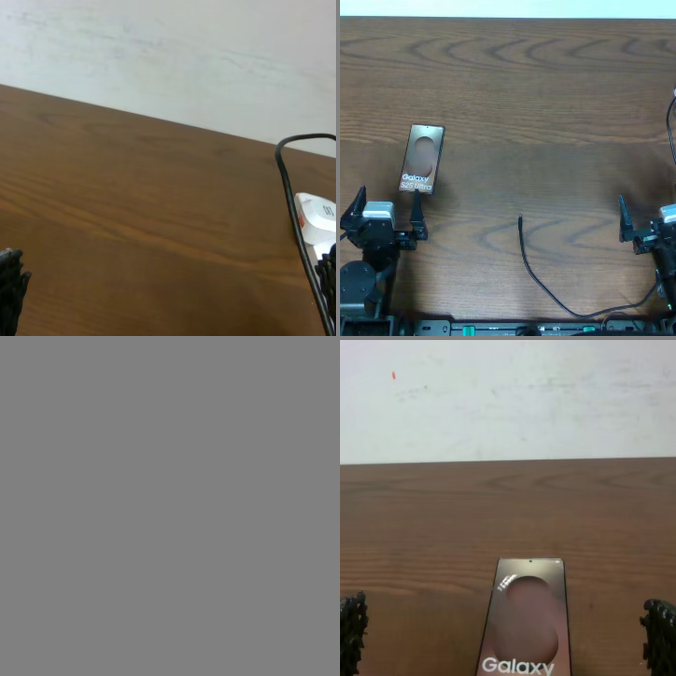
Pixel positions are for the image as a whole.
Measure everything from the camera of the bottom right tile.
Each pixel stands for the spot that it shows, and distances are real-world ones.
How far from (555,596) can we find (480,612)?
7.5 cm

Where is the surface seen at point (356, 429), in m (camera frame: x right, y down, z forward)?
(-0.289, -0.150, 0.580)

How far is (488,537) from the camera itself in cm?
40.0

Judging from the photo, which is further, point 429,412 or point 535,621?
point 429,412

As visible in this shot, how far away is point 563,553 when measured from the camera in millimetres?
368

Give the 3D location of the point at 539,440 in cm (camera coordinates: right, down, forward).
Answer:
(6.2, -13.2, 59.6)

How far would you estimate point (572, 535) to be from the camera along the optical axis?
0.399 meters

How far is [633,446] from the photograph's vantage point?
608mm

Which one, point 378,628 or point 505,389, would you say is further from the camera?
point 505,389

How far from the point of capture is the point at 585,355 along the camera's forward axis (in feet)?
1.710

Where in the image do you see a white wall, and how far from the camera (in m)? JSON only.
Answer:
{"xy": [510, 396], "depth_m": 0.553}

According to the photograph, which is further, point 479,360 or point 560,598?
point 479,360

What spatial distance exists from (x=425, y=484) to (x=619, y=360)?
1.324 feet

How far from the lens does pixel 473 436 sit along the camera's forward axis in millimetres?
590

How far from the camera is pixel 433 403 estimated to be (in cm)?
55.7

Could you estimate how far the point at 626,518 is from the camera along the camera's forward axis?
42.9 cm

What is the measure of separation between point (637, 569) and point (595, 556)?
0.160 feet

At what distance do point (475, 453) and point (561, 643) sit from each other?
1.418ft
